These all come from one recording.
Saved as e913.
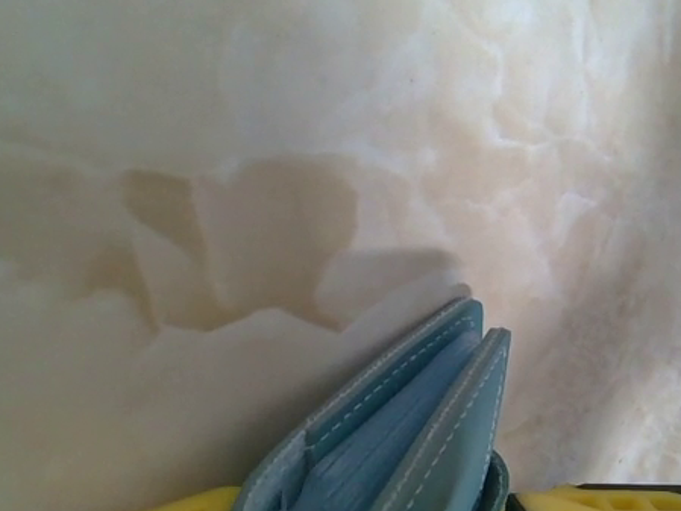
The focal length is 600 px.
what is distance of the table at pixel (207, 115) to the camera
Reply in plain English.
The z-distance from the camera to the table at pixel (207, 115) is 79mm.
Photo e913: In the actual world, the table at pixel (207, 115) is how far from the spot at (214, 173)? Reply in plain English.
Going straight from the table at pixel (207, 115) to the spot at (214, 173) covers 7mm.
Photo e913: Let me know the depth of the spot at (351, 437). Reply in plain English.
The spot at (351, 437) is at a depth of 94mm.
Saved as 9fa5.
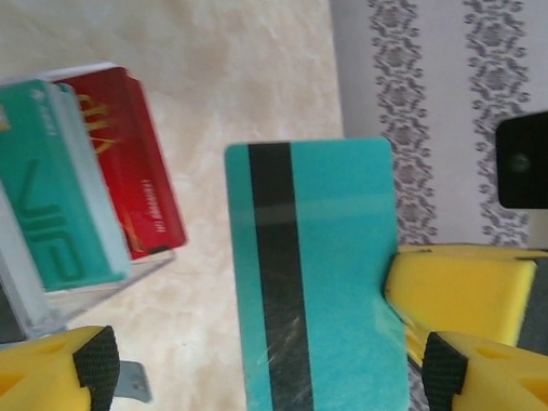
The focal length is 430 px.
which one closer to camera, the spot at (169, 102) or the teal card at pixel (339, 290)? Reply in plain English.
Of the spot at (169, 102) and the teal card at pixel (339, 290), the lower depth value goes to the teal card at pixel (339, 290).
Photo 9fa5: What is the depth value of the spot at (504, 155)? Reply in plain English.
The depth of the spot at (504, 155) is 190mm.
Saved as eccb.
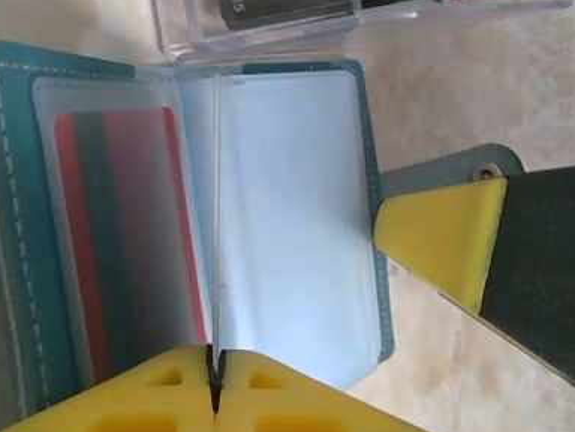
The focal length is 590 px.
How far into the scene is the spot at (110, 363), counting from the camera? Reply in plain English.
The camera sees the spot at (110, 363) at a depth of 104mm.
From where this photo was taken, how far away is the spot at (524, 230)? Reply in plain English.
As far as I can tell, the spot at (524, 230) is 155mm from the camera.
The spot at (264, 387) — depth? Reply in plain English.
From where the picture was taken, the spot at (264, 387) is about 81mm away.
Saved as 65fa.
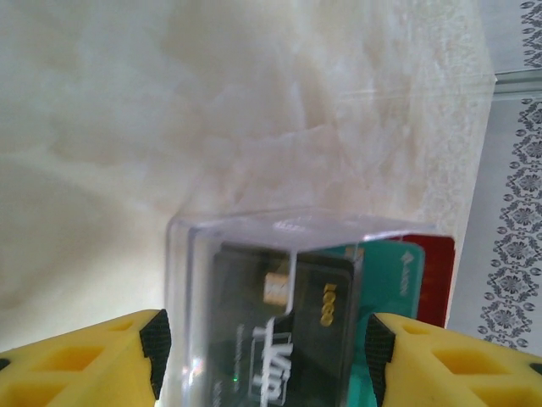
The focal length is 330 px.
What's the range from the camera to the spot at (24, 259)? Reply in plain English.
The spot at (24, 259) lies at roughly 92mm from the camera.
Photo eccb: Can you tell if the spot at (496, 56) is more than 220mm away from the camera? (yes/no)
Yes
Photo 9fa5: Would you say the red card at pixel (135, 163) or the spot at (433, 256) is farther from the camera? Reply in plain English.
Ranking the red card at pixel (135, 163) and the spot at (433, 256) by depth, the farther comes out as the red card at pixel (135, 163).
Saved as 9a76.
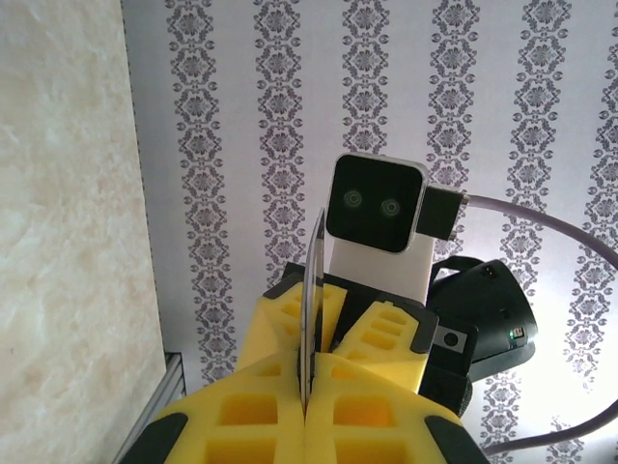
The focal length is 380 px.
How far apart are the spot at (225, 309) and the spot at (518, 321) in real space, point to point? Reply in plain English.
The estimated distance from the spot at (518, 321) to the spot at (225, 309) is 541mm.
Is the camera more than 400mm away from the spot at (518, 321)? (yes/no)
No
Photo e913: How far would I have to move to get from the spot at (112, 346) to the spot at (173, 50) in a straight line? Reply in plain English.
The segment joining the spot at (112, 346) and the spot at (173, 50) has a length of 37mm.
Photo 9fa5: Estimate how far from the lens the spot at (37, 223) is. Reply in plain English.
The spot at (37, 223) lies at roughly 180mm from the camera.
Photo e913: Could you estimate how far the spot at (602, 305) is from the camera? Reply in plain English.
The spot at (602, 305) lies at roughly 183mm from the camera.
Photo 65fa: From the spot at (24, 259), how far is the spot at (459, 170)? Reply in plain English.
distance from the spot at (24, 259) to the spot at (459, 170) is roughly 510mm
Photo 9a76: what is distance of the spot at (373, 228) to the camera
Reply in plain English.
Measured from the camera, the spot at (373, 228) is 180mm away.
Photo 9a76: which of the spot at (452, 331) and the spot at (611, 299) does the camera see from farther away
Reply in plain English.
Depth comparison of the spot at (452, 331) and the spot at (611, 299): the farther is the spot at (611, 299).
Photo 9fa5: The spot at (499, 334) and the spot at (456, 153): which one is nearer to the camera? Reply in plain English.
Of the spot at (456, 153) and the spot at (499, 334), the one nearer the lens is the spot at (499, 334).
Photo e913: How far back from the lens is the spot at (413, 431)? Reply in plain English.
The spot at (413, 431) lies at roughly 95mm from the camera.
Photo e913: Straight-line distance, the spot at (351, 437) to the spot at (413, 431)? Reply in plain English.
As the crow flies, the spot at (351, 437) to the spot at (413, 431) is 10mm.
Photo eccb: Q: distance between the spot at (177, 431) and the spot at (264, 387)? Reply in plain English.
The straight-line distance between the spot at (177, 431) and the spot at (264, 387) is 16mm.
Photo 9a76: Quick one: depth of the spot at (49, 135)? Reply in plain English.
Relative to the camera, the spot at (49, 135) sits at a depth of 359mm.
